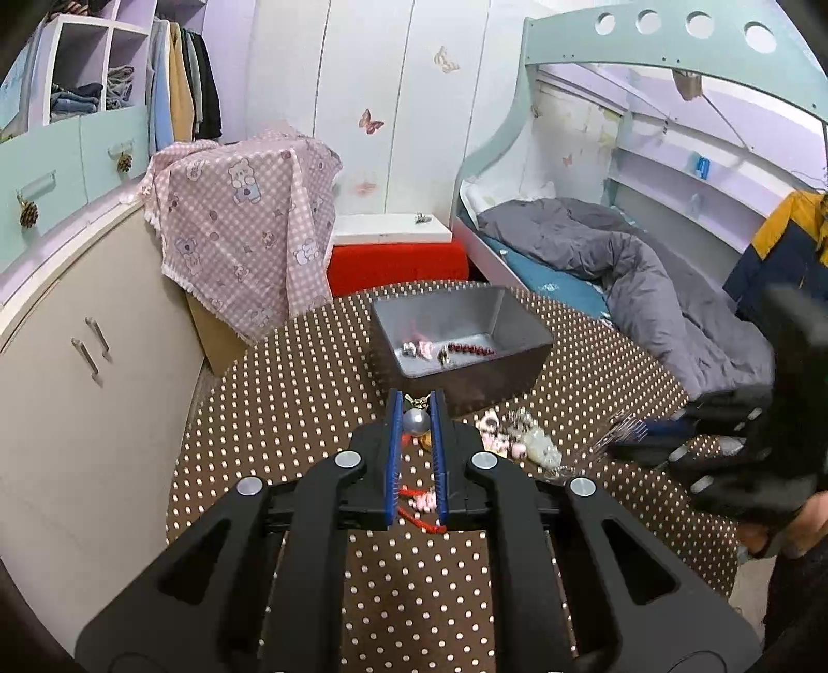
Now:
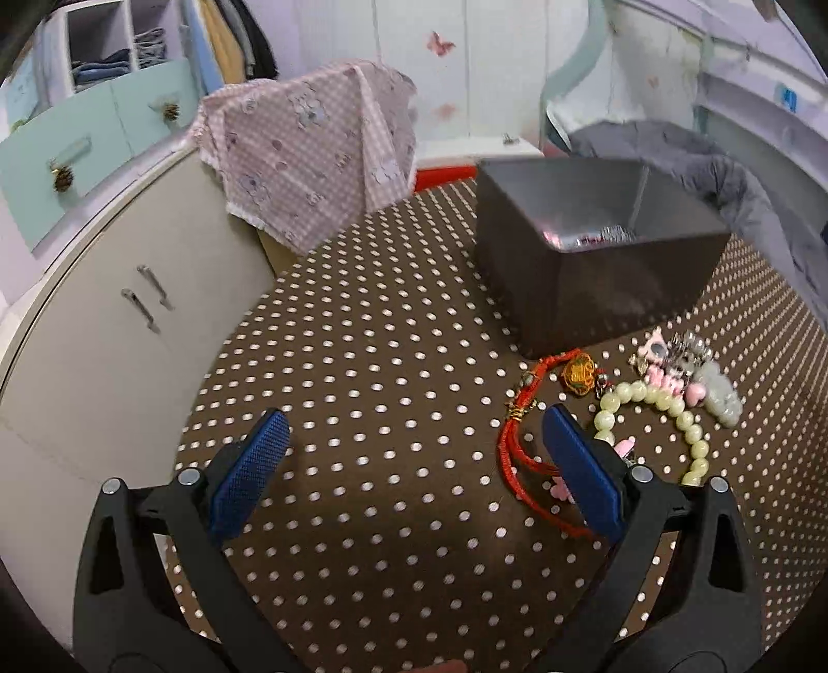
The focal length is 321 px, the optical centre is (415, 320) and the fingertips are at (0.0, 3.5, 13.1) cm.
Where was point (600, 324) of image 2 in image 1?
[452, 408]
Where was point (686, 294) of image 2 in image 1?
[527, 382]
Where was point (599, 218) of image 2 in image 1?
[465, 327]
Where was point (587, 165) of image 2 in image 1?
[454, 293]
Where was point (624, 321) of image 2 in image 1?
[470, 405]
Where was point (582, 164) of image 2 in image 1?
[448, 297]
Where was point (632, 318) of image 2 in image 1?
[476, 402]
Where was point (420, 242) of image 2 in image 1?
[331, 346]
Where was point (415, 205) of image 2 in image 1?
[329, 311]
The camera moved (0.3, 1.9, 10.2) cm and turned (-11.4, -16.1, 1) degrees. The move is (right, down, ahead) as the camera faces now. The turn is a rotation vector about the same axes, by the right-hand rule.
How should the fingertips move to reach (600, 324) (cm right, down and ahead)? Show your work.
In image 1: (452, 408)
Lens distortion: too large to triangulate
Depth by eye ≈ 14.0 cm
Right of the camera ≈ 9.2 cm
Down from the camera ≈ 0.2 cm
From the fingertips = (right, down, depth) - fingertips = (9.2, 0.2, 14.0) - (0.0, 3.5, 13.1) = (9.2, -3.3, 0.9) cm
Between the fingers? no
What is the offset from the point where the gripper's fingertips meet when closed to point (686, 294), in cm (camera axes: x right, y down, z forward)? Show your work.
In image 1: (527, 382)
Lens distortion: too large to triangulate
Depth by eye ≈ 14.0 cm
Right of the camera ≈ 16.3 cm
Down from the camera ≈ -1.6 cm
From the fingertips = (right, down, depth) - fingertips = (16.3, -1.6, 14.0) - (0.0, 3.5, 13.1) = (16.3, -5.1, 0.9) cm
Between the fingers? no
